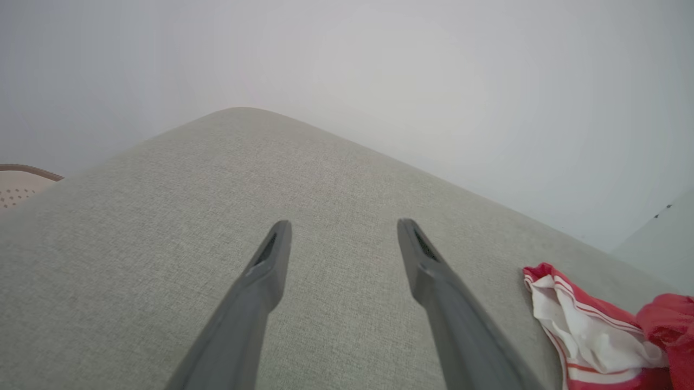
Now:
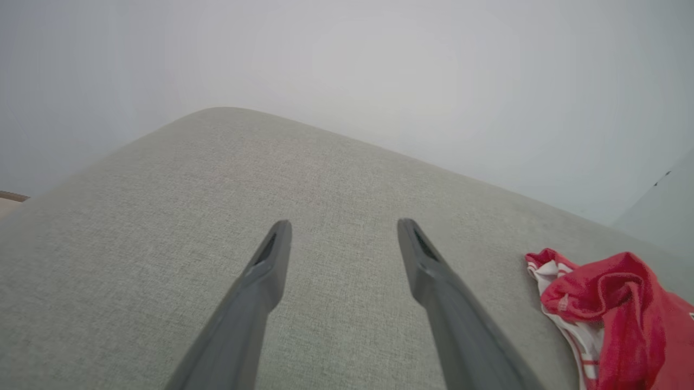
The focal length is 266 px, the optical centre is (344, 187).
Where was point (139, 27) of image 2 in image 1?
[175, 27]
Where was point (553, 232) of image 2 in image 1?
[551, 251]
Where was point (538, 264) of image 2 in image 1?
[534, 277]
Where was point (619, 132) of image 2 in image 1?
[624, 163]
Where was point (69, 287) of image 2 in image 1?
[113, 255]
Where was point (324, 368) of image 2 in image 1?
[333, 347]
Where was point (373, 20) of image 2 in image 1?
[395, 39]
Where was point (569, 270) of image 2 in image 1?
[564, 282]
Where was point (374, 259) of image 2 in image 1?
[383, 258]
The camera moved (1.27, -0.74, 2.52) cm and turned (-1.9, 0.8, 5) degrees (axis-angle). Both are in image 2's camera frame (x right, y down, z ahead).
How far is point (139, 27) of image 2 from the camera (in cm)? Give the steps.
Same point in image 1: (175, 27)
Lens distortion: too large to triangulate
Estimated depth ≈ 52.2 cm
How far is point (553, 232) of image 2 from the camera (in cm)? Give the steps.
Same point in image 1: (551, 251)
Lens distortion: small
Without the rotation = (551, 251) rotated by (1.9, -0.8, -5) degrees = (548, 223)
Shift in y = 223 - 232 = -9 px, too small to triangulate
Estimated depth ≈ 34.4 cm
